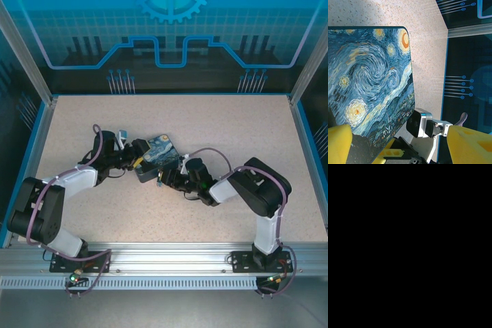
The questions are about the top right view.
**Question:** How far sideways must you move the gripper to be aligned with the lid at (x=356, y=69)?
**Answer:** 3.5cm to the left

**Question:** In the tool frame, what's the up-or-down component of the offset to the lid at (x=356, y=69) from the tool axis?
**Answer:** 3.3cm up

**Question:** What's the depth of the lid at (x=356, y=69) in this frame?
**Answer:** 10.9cm

